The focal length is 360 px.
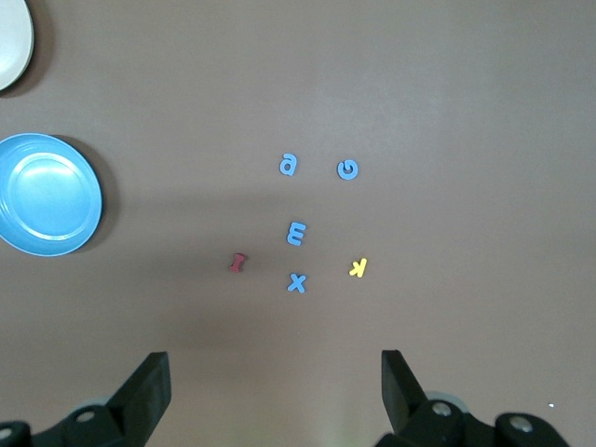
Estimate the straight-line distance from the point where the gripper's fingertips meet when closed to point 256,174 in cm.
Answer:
44.7

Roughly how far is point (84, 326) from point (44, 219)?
0.203m

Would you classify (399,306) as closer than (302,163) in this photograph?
No

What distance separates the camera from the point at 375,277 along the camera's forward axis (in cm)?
61.3

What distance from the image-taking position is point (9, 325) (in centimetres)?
65.1

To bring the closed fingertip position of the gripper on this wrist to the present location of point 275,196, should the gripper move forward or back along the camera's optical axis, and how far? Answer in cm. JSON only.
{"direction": "forward", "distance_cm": 42.6}

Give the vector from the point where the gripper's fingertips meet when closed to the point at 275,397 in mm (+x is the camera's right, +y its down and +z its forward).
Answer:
(-36, 259, 501)

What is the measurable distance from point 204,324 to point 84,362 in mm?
245

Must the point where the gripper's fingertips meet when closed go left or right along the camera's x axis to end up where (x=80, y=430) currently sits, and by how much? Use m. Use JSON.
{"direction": "left", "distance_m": 0.049}

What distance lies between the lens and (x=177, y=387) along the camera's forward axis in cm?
66.6

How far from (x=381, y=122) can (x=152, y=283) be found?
0.470 m

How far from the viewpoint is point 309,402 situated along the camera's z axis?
66.5cm

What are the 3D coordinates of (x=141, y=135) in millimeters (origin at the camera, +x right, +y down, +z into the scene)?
(-255, -144, 575)

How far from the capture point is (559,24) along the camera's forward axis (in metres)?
0.527

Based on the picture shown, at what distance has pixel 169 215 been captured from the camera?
1.970ft

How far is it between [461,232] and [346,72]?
317mm

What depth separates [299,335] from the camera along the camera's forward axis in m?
0.639

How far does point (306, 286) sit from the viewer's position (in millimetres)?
620

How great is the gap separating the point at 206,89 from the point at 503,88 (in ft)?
1.499

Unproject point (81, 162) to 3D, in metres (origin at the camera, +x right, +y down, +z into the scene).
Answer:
(-0.348, -0.100, 0.569)

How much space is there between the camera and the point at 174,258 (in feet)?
2.020

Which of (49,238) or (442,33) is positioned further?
(49,238)

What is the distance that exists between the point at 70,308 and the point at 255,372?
0.353 meters

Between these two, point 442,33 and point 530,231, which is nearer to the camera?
point 442,33

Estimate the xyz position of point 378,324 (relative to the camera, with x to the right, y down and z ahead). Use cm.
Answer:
(13.7, 17.4, 63.0)
